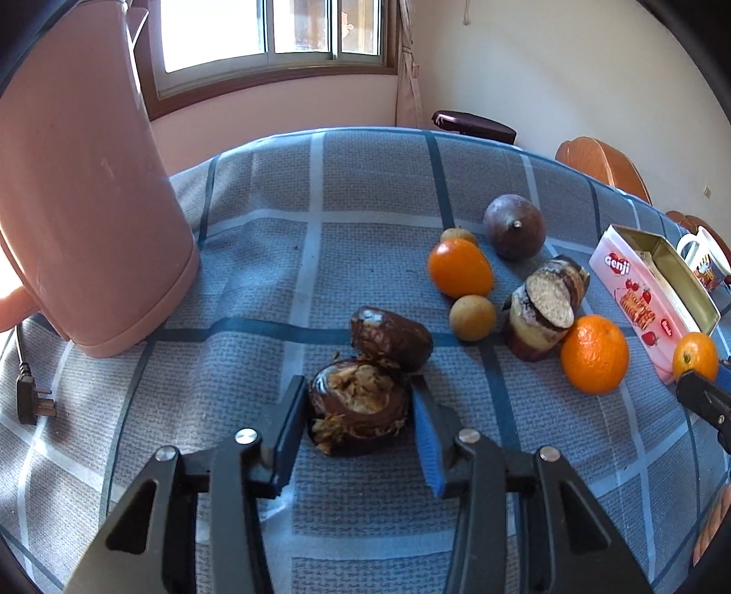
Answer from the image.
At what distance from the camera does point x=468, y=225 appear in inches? 8.2
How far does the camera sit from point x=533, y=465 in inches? 2.4
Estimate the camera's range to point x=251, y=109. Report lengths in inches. 32.7
